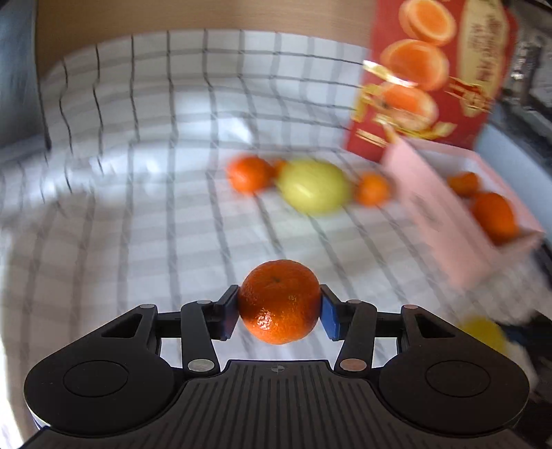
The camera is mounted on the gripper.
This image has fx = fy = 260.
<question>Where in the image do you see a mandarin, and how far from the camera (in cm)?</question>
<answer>[279, 301], 12.2 cm</answer>
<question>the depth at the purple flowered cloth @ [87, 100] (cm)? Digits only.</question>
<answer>Not visible.</answer>
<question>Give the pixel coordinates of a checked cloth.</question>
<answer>[138, 225]</answer>
